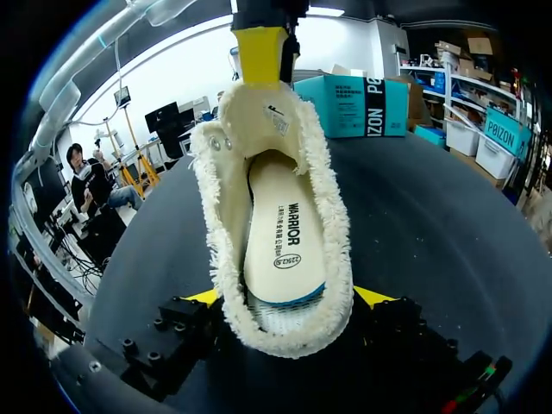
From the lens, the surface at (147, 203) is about 25.6 centimetres away.
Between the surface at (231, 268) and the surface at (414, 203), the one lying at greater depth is the surface at (414, 203).
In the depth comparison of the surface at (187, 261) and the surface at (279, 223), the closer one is the surface at (279, 223).
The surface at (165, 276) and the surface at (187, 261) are 2.9 centimetres apart.
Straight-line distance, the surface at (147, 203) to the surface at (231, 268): 29.3 centimetres.
